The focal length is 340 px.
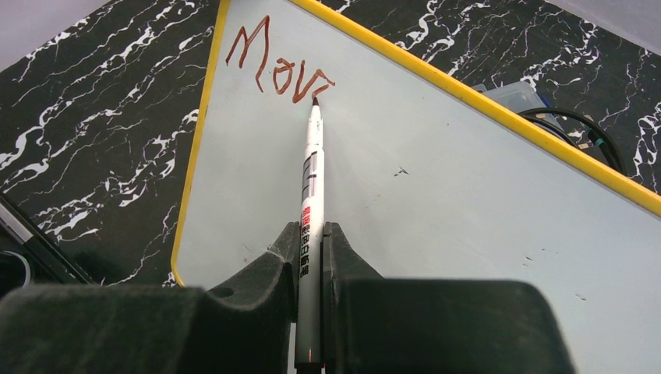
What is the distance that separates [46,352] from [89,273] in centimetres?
39.2

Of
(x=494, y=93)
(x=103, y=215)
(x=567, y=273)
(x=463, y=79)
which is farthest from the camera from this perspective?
(x=463, y=79)

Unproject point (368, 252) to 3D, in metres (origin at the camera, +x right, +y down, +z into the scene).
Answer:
(0.022, 0.037, 0.201)

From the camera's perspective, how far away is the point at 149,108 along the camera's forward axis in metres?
0.42

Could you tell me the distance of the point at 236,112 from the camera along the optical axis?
209 millimetres

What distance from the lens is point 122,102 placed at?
42.7 centimetres

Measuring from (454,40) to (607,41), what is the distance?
9.18 inches

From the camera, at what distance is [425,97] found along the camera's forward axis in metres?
0.15

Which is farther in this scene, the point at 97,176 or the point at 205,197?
the point at 97,176

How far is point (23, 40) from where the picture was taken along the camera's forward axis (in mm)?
461

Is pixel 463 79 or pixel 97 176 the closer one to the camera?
pixel 97 176

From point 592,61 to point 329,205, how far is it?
510 millimetres

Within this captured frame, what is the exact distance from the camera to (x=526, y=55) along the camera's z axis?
482 mm

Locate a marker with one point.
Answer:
(313, 155)

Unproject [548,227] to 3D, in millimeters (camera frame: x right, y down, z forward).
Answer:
(97, 17, 150)

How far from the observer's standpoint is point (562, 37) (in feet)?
1.63

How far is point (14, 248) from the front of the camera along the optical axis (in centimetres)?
35.3

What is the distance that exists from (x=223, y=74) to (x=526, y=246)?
19.0 cm
